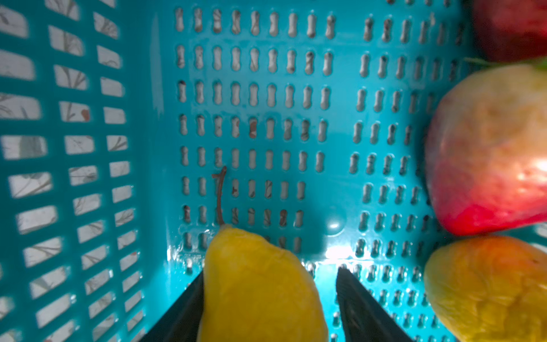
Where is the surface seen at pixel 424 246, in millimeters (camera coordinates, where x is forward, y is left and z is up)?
(112, -88, -41)

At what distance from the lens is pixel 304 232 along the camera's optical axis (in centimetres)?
10.9

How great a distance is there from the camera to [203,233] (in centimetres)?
10.9

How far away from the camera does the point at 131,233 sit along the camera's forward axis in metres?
0.096

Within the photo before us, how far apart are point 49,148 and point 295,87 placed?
0.096 meters

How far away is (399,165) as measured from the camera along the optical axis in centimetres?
10.3

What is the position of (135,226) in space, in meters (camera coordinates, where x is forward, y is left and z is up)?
(0.096, 0.069, -0.026)

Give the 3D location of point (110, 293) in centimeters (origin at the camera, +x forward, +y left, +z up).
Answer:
(8.8, 7.5, -5.3)

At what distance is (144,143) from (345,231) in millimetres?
116

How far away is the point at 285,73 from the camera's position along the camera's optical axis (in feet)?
0.311

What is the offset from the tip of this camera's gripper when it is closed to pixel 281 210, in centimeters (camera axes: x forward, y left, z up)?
(1.3, -0.5, 3.0)

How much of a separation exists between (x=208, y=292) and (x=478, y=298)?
4.43 inches

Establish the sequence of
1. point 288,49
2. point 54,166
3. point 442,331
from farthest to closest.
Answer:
point 442,331 → point 288,49 → point 54,166

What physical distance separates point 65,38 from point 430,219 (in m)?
0.179

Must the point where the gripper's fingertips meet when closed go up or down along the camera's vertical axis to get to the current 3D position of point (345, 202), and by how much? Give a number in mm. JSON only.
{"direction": "up", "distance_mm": 35}

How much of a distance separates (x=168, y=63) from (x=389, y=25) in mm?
108

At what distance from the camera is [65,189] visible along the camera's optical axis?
0.068 m

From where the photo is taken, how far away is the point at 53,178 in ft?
0.212

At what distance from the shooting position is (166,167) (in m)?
0.101

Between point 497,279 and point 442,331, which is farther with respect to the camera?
point 442,331

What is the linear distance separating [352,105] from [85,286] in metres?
0.140

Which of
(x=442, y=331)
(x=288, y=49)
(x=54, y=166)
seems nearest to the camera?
(x=54, y=166)

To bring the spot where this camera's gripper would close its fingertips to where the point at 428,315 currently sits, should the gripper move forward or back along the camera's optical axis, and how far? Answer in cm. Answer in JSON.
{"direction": "forward", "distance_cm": 2.7}

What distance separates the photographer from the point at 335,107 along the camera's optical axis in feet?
0.321

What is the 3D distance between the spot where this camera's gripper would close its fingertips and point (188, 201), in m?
0.059

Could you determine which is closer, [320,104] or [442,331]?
[320,104]

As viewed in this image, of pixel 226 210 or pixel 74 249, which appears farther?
pixel 226 210
